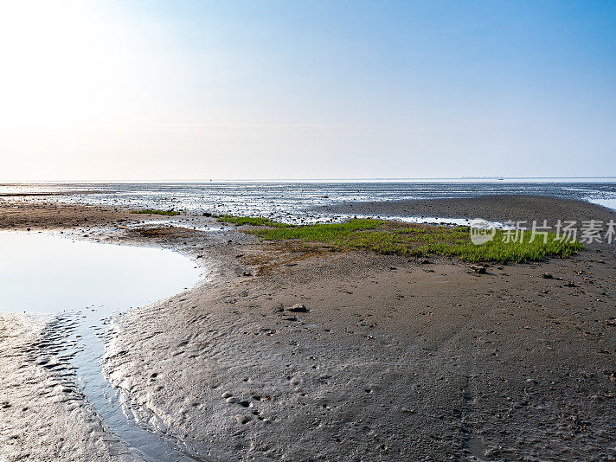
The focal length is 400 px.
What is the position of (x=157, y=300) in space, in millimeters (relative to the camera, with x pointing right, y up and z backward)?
(-4441, -2065, -11979)

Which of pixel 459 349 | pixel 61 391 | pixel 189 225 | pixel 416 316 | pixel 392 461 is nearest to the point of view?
pixel 392 461

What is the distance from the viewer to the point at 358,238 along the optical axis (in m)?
22.2

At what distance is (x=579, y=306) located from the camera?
34.9 feet

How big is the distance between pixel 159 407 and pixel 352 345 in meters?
3.87

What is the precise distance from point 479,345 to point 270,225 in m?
21.8

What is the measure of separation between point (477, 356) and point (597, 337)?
3.10 metres

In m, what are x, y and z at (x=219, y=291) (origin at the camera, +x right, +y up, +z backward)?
(-2.76, -1.88, -12.58)

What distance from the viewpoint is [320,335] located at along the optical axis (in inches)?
351

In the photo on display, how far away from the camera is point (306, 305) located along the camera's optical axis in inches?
433

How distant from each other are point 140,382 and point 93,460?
6.57 ft

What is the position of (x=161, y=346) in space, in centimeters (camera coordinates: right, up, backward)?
(-308, -243, -851)

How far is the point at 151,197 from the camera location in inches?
2981

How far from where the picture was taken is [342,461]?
192 inches

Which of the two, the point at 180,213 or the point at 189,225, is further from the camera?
the point at 180,213

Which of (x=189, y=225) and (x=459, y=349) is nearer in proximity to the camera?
(x=459, y=349)

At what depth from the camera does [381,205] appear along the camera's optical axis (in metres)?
51.4

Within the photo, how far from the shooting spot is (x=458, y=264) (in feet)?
51.8

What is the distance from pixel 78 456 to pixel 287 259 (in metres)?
12.3

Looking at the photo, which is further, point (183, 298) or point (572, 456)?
point (183, 298)

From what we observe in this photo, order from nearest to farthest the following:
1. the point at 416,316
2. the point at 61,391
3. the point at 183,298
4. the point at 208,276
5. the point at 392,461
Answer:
the point at 392,461, the point at 61,391, the point at 416,316, the point at 183,298, the point at 208,276

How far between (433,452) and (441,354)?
9.95 ft

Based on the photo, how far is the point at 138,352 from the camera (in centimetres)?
822
